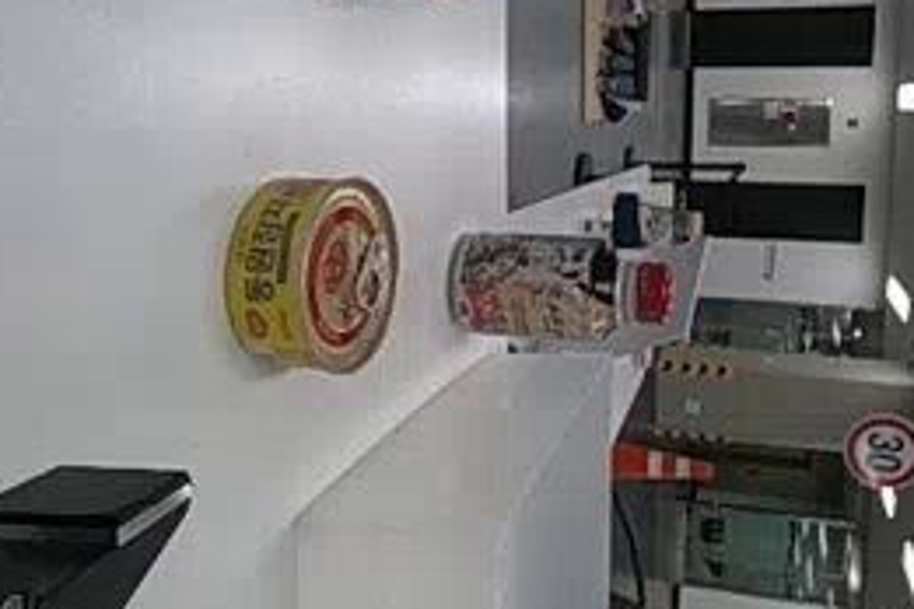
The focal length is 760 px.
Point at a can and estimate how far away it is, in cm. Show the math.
Position in the image: (316, 246)
Endpoints: (311, 180), (311, 365)
Span in the image = 365 - 180 = 185 px
Physical span: about 6.8 cm
Depth = focal length * physical span / span in the image = 760 * 6.8 / 185 = 27.9 cm
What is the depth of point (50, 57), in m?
0.20
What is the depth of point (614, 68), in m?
5.08
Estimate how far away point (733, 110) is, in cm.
1023.9
